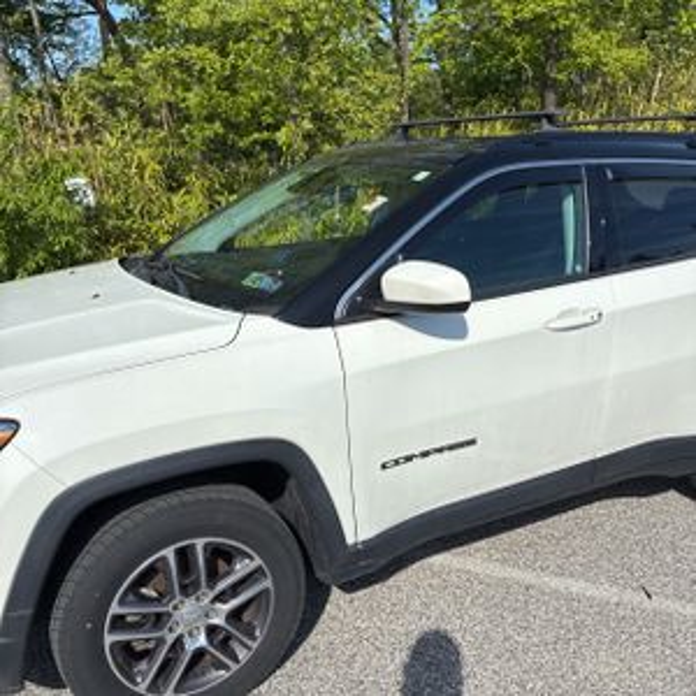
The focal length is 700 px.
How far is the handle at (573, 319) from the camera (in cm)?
237.0
